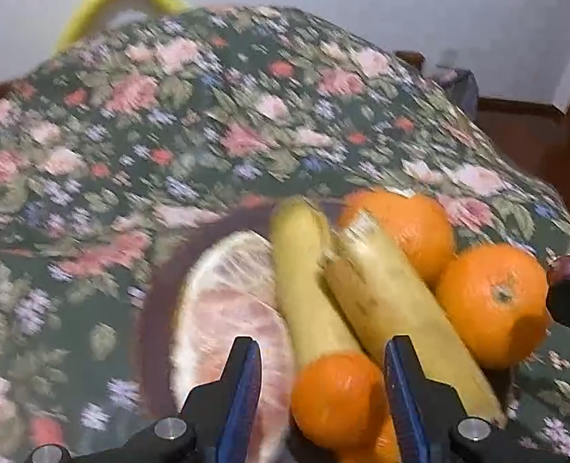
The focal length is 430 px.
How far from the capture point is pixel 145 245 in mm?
260

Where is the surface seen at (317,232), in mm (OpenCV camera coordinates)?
(16, 0, 216)

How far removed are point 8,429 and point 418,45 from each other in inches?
69.35

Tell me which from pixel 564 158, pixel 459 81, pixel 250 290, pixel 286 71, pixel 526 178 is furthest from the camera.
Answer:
pixel 564 158

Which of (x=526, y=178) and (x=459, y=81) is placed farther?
(x=459, y=81)

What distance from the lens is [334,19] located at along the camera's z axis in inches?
54.67

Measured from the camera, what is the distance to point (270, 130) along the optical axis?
447 mm

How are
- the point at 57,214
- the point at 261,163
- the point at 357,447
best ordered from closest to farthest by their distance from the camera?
the point at 357,447 < the point at 57,214 < the point at 261,163

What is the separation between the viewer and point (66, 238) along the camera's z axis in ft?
0.980

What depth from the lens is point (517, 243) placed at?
29.1cm

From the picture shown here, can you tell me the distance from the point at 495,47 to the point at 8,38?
1951 mm

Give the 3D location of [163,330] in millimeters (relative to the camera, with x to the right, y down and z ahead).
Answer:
(-60, 48, 198)

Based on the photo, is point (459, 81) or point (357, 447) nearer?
point (357, 447)

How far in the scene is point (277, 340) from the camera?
176 mm

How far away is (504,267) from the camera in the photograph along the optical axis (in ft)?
0.587

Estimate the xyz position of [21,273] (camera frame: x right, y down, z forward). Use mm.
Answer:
(-164, 25, 225)

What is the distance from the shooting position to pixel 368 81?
524 mm

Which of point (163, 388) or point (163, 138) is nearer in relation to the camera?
point (163, 388)

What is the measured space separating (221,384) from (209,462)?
2.5cm

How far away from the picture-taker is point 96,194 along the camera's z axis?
13.57 inches

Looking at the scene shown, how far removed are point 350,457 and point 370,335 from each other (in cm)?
5.1

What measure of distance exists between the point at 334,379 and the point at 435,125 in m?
0.406

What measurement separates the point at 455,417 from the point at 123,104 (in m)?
0.467
